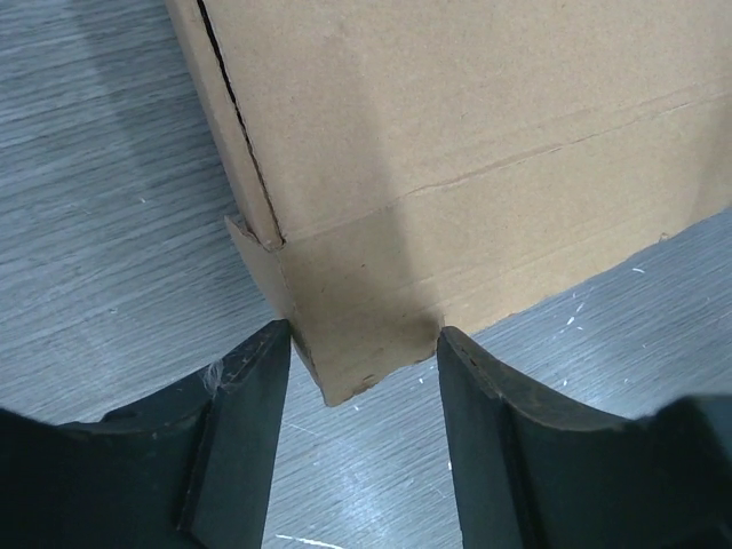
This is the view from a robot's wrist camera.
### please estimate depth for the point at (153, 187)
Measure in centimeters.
approximately 15.9 cm

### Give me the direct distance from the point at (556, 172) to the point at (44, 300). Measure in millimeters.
approximately 179 mm

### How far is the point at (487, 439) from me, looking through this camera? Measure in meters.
approximately 0.087 m

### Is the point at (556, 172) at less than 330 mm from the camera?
yes

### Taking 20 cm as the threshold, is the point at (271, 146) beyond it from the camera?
no

